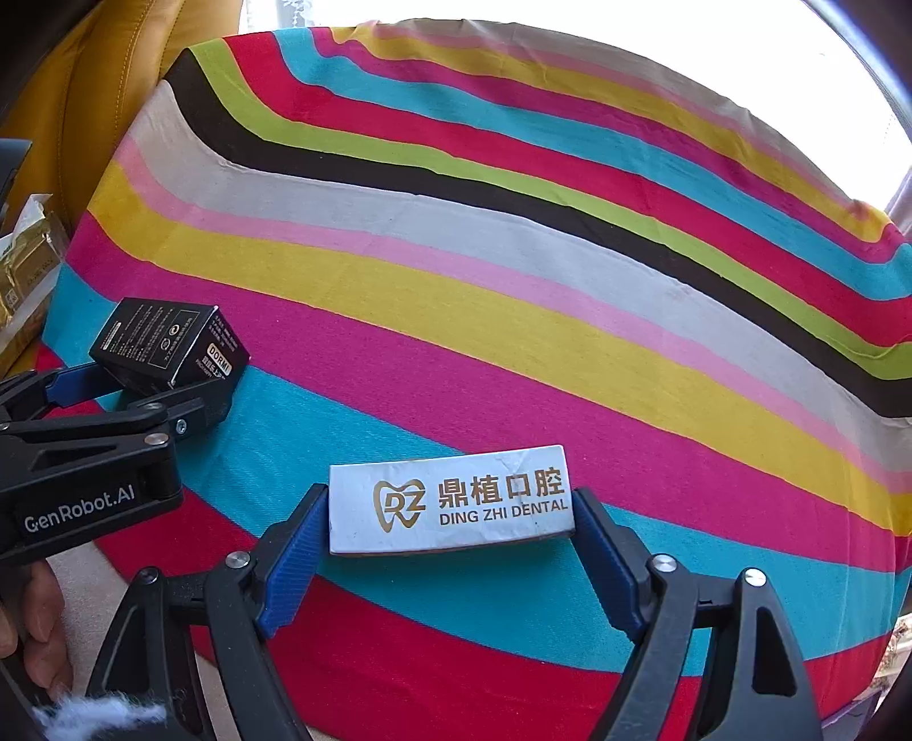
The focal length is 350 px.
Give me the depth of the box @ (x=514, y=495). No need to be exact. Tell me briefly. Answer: About 10 cm.
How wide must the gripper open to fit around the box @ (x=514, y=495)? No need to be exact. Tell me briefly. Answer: I'd estimate 3 cm.
